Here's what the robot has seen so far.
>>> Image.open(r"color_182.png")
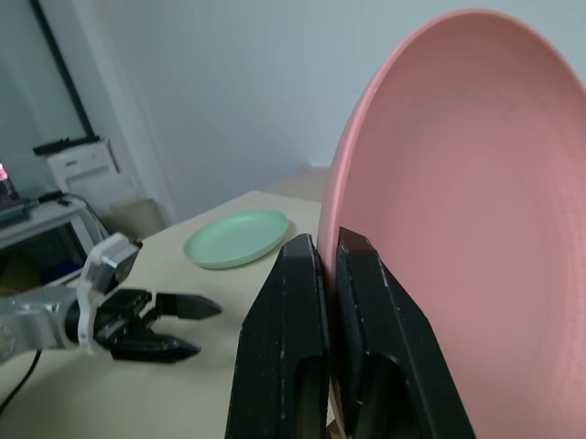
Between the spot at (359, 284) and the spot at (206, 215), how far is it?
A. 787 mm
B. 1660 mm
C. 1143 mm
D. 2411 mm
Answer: A
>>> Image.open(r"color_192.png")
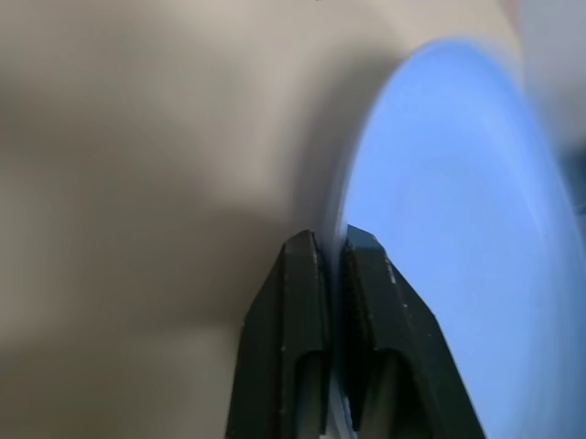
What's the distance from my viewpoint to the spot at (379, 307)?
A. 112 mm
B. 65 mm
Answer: B
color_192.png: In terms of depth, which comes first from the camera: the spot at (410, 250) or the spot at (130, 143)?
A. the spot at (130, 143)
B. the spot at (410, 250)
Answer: A
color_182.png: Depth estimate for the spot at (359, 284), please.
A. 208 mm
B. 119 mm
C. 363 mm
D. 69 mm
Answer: D
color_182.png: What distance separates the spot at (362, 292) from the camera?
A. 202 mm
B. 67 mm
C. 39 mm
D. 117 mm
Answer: B
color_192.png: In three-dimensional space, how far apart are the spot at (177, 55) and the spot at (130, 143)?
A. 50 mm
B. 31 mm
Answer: B
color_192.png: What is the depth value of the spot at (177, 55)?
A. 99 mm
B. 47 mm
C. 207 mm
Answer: A
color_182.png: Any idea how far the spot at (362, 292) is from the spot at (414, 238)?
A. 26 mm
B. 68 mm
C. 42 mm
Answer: B
